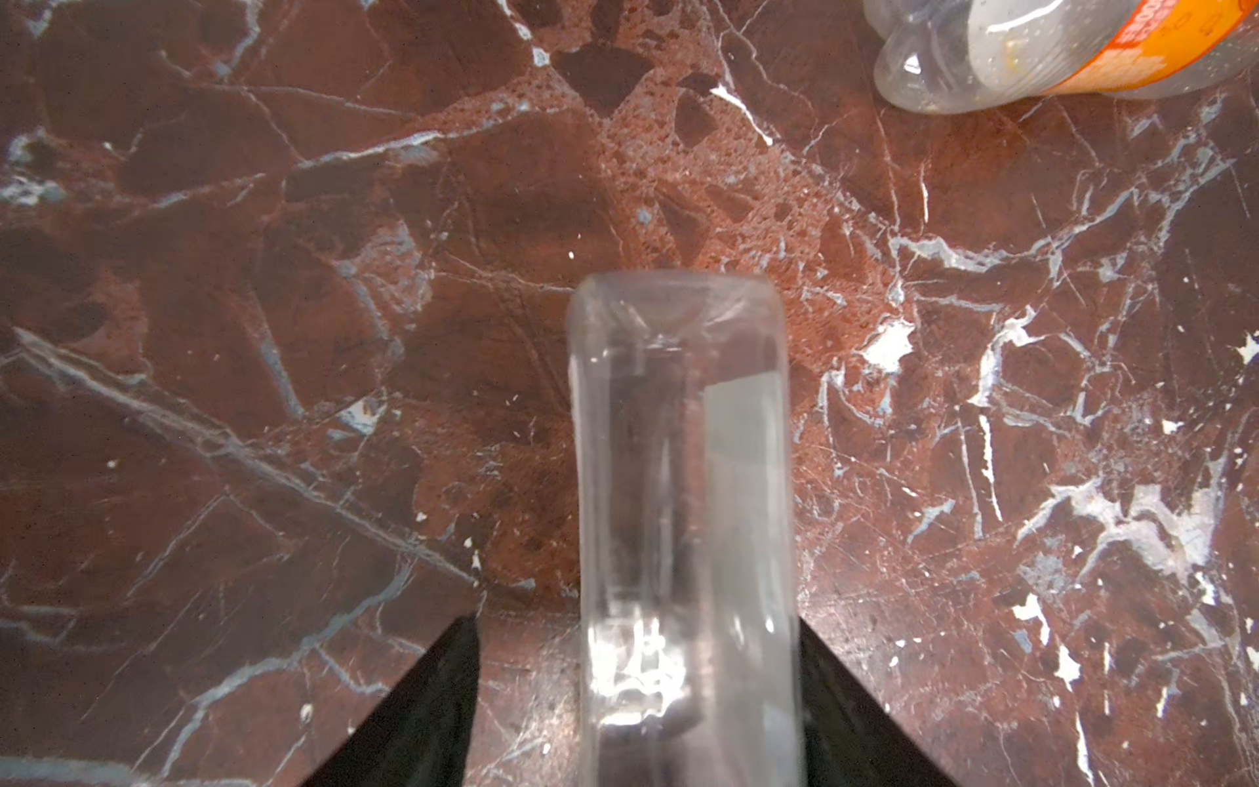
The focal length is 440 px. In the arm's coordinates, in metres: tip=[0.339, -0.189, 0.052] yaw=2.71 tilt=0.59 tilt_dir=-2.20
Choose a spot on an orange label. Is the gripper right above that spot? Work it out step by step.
Orange label: pixel (1147, 47)
Where the gripper would land: (604, 583)
Gap right in the image ≈ 0.143 m
Gap up in the image ≈ 0.139 m
Image right, in the arm's axes = (cos(yaw), sin(yaw)) = (cos(2.71), sin(2.71)) = (-0.908, 0.418)
Image up, in the arm's axes = (-sin(yaw), cos(yaw)) = (-0.418, -0.908)
Move = gap right × image right + gap up × image up = 0.143 × (-0.908, 0.418) + 0.139 × (-0.418, -0.908) = (-0.188, -0.066) m
Target = tip + move = (0.339, -0.189) + (-0.188, -0.066) = (0.151, -0.255) m
Distance to move = √((-0.188)² + (-0.066)²) = 0.199 m
Lined up (within 0.02 m)? 0.199 ≥ 0.02, so no
